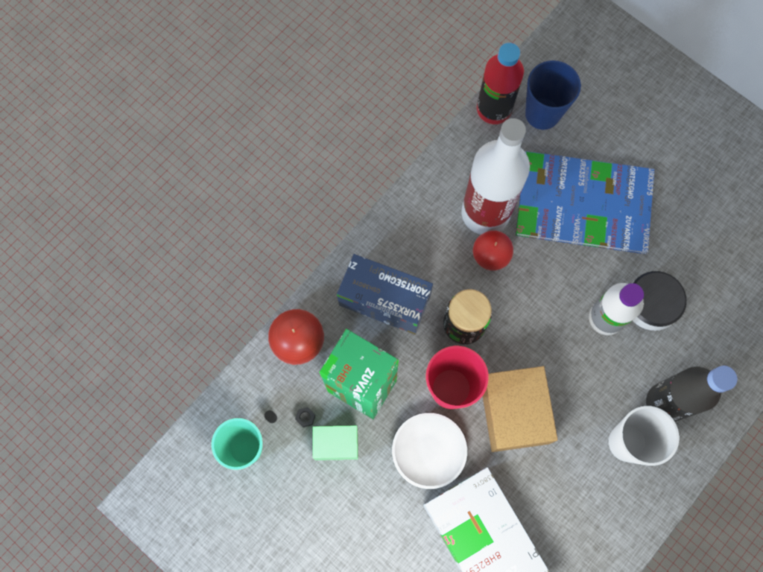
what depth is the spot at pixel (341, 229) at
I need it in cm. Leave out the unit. 221
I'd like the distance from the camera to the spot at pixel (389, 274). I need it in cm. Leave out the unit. 128
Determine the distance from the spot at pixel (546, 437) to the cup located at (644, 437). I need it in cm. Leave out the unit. 16
